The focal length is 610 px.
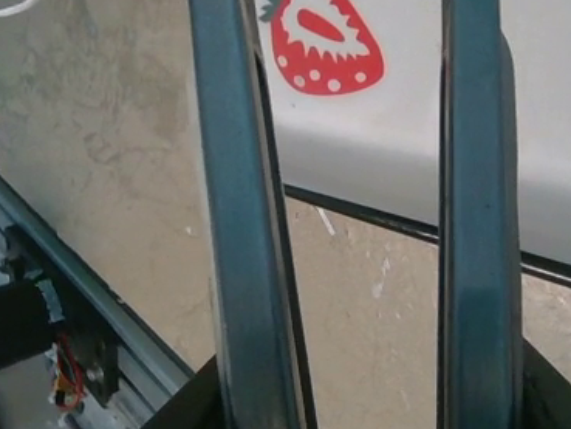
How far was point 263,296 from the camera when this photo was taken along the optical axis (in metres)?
0.076

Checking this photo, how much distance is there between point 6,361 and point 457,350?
494mm

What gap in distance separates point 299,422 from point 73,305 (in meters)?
0.457

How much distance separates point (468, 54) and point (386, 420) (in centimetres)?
20.7

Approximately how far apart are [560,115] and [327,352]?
155mm

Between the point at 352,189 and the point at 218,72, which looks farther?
the point at 352,189

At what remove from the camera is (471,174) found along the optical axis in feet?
0.241

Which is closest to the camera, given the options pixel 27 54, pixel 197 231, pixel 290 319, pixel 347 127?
pixel 290 319

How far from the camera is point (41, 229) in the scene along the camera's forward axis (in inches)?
21.76

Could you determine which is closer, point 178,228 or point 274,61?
point 274,61

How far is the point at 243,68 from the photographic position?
0.253 feet

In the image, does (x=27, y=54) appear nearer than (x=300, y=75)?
No

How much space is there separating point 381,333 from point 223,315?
173 millimetres

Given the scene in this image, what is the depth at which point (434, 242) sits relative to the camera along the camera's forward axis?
203mm

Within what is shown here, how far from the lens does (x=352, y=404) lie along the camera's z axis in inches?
10.51

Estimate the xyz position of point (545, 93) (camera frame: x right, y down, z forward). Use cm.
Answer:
(7.2, -3.3, 15.8)

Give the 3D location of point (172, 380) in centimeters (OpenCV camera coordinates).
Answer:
(-7.0, 10.5, 41.0)

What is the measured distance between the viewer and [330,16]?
213 mm

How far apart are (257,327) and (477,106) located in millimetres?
39

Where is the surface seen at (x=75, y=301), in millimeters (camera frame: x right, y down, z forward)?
(-160, 66, 500)

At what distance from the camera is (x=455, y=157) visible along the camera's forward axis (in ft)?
0.243

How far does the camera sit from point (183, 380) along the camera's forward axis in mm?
398

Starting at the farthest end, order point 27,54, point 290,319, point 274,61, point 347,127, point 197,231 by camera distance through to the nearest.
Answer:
point 27,54 > point 197,231 > point 274,61 > point 347,127 > point 290,319
